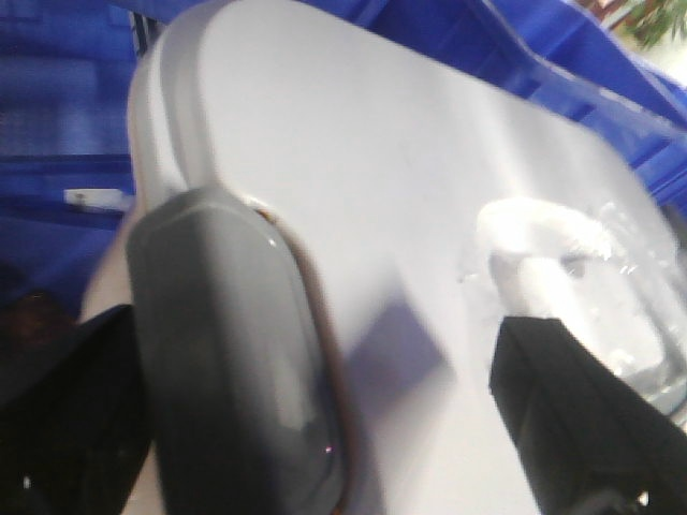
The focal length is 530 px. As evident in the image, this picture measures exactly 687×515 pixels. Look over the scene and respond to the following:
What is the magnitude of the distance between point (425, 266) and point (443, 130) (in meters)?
0.069

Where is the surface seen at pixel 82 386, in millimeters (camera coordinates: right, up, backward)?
(-42, -26, -90)

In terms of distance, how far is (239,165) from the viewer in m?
0.122

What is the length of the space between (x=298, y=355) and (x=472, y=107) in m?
0.159

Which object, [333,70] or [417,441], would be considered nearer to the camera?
[417,441]

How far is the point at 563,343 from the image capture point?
0.099 m

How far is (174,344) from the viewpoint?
92 millimetres

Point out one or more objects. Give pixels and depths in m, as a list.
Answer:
- grey handle [237,355]: 0.094 m

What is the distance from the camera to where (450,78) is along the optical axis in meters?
0.227

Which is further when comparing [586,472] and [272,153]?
[272,153]

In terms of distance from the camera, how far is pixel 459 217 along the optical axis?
0.589 feet

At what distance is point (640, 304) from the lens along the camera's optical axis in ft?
0.740

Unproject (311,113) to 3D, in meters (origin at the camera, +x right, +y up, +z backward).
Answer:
(-0.006, 0.034, -0.149)

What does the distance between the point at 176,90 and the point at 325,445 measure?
0.087 m

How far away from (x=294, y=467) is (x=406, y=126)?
124 millimetres

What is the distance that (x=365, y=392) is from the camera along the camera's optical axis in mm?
117

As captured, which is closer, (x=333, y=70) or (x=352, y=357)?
(x=352, y=357)

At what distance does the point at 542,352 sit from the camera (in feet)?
0.319
